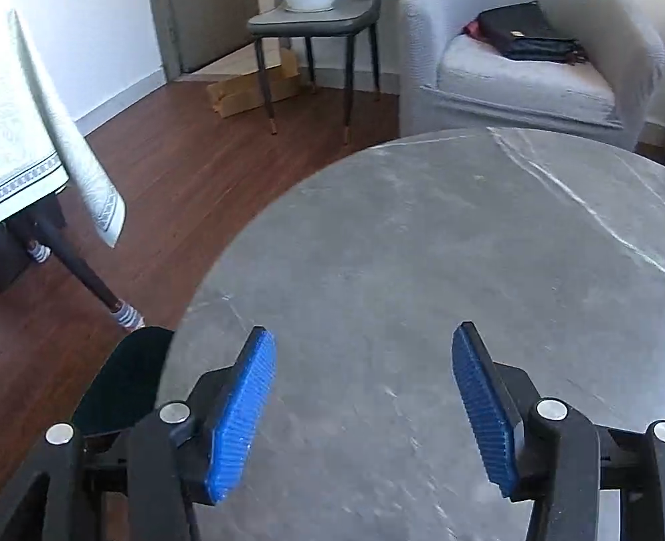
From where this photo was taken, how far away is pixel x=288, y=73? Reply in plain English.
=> In this image, the depth of pixel x=288, y=73 is roughly 1.638 metres.
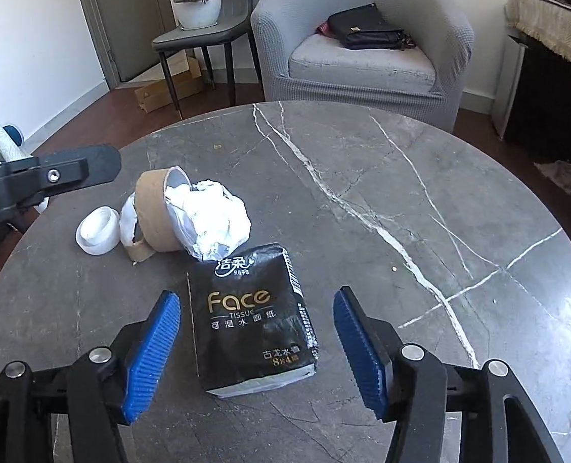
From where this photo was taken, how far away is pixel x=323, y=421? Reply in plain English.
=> In this image, the depth of pixel x=323, y=421 is roughly 0.126 metres.
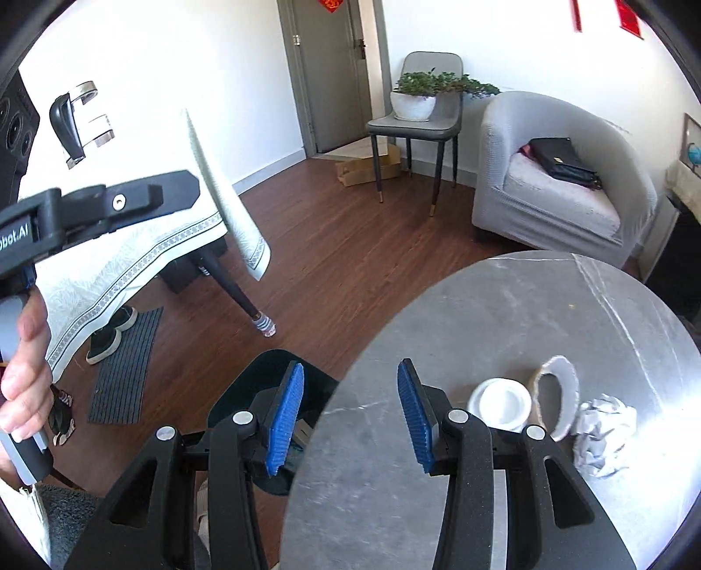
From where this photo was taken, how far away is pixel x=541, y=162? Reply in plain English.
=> In this image, the depth of pixel x=541, y=162 is roughly 0.786 metres.
